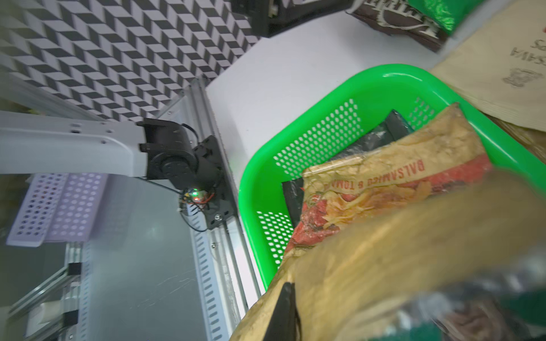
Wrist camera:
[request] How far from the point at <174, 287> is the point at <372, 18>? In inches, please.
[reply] about 23.7 in
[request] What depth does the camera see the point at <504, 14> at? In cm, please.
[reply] about 27.9 cm
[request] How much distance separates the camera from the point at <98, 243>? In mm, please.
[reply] about 501 mm
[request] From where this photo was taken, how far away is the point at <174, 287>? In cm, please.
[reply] about 37.5 cm
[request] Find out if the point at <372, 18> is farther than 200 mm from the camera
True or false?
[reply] true
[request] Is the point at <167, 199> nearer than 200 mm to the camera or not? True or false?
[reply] false
